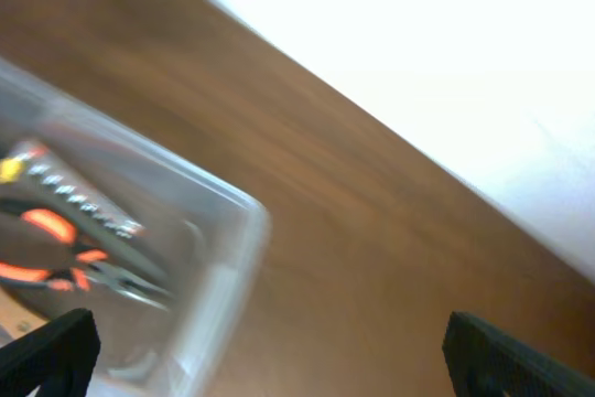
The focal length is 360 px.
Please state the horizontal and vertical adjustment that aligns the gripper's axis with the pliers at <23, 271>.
20.3 centimetres left, 10.5 centimetres down
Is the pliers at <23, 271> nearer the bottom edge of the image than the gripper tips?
no
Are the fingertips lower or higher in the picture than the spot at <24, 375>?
higher
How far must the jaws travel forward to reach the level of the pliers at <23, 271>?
about 16.6 centimetres
